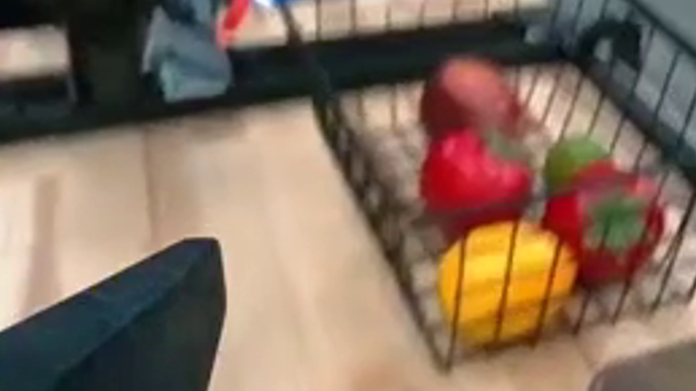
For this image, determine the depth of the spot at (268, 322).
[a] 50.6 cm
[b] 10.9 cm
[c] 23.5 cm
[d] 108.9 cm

a

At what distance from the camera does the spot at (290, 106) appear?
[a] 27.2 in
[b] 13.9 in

a

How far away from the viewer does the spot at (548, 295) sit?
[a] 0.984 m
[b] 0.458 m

b

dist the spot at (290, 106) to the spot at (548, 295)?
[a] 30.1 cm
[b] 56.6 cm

a

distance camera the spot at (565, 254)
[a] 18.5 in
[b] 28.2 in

a

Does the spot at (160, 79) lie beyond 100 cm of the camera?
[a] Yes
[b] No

b

